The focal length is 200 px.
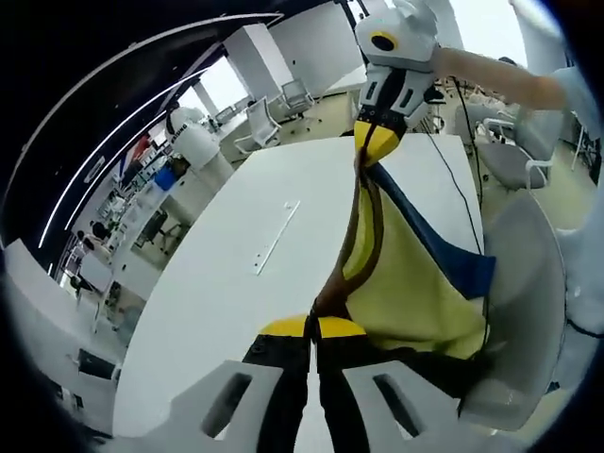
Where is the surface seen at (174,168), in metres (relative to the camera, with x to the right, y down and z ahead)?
(-1.627, -0.717, 1.855)

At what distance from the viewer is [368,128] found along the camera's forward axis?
0.181 metres

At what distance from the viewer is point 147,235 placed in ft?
7.355

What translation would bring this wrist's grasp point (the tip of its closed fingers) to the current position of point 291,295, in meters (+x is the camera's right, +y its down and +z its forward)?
(-0.049, 0.112, 0.342)

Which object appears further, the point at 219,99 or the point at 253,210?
the point at 219,99

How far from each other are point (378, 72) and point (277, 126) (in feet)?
8.111

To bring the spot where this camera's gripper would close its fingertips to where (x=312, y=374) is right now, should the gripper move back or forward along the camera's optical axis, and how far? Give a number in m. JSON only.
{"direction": "forward", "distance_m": 0.201}

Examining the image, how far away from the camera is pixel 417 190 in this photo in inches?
20.42

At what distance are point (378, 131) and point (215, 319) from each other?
23.70 inches

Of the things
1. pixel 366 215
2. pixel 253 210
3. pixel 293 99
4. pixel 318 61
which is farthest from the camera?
pixel 318 61

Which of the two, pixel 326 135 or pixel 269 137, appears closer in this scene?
pixel 269 137

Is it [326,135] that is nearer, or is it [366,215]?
[366,215]

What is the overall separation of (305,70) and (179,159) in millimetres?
3763

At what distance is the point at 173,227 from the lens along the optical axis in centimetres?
260.9

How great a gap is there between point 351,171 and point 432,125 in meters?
2.027

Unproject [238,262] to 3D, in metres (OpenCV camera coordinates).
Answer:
(-0.240, 0.108, 0.611)

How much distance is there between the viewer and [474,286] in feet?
0.963

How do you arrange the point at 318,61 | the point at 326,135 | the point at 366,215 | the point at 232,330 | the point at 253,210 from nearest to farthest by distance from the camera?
the point at 366,215
the point at 232,330
the point at 253,210
the point at 326,135
the point at 318,61

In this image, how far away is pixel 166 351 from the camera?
1.539ft

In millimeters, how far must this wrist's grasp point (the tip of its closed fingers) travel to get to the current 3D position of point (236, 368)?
74

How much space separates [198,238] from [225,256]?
275mm

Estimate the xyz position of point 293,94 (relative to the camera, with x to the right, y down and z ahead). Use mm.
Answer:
(-335, -2453, 3031)

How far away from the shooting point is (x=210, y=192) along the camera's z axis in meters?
2.216

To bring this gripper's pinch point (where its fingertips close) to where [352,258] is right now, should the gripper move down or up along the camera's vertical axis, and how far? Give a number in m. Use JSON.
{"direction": "up", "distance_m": 0.028}

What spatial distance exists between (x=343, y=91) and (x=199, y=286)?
2.234m

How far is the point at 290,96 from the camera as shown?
120.61 inches

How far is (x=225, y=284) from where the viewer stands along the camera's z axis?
1.878ft
